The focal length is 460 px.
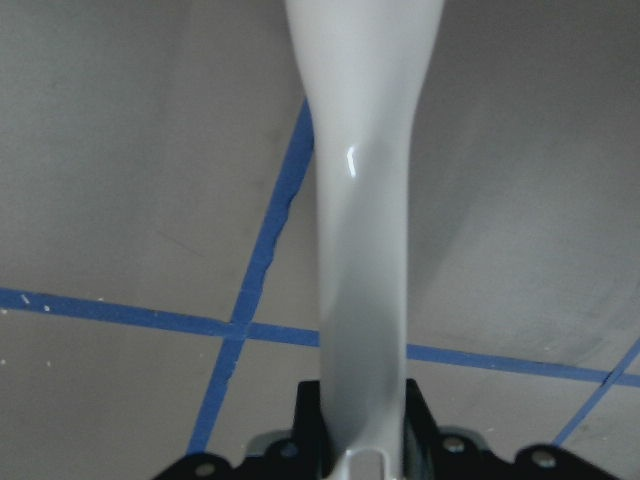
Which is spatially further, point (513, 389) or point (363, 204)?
point (513, 389)

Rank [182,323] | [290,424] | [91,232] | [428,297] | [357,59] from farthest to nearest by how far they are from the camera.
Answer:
1. [290,424]
2. [428,297]
3. [182,323]
4. [91,232]
5. [357,59]

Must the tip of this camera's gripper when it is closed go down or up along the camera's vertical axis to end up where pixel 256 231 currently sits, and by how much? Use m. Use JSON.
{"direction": "up", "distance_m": 0.062}

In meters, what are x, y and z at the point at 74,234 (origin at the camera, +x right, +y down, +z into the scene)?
(-0.093, -0.003, 0.174)

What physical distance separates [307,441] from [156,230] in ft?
0.338

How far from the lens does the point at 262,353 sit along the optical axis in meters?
0.224

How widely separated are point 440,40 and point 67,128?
0.132 meters

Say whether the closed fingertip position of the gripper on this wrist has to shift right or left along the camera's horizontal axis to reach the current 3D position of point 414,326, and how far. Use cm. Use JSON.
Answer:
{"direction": "right", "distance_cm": 3.5}

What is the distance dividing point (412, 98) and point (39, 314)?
16.9 cm

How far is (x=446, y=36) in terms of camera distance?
6.50 inches

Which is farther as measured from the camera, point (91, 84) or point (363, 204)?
point (91, 84)

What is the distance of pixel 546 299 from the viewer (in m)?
0.246

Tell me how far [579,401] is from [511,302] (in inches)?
4.66

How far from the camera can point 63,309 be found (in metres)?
0.190

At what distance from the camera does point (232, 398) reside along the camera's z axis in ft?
0.772

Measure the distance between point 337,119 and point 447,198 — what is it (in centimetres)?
10.2

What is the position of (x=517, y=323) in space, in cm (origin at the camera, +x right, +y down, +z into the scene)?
(10.6, 4.4, 25.1)

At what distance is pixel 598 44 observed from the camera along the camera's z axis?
178 mm

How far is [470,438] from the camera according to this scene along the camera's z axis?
115mm

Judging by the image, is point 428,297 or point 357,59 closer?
point 357,59

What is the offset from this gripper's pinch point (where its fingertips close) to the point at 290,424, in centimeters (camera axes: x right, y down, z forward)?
(-2.9, 4.3, 9.4)

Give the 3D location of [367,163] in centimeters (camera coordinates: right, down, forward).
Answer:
(1.1, -1.9, 11.3)

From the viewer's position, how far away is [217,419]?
0.241 m

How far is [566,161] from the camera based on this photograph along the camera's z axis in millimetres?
203

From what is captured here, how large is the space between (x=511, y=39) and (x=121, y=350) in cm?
20.4

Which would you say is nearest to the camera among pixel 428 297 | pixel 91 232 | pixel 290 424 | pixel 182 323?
pixel 91 232

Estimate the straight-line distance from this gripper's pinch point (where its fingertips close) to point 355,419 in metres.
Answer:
0.037
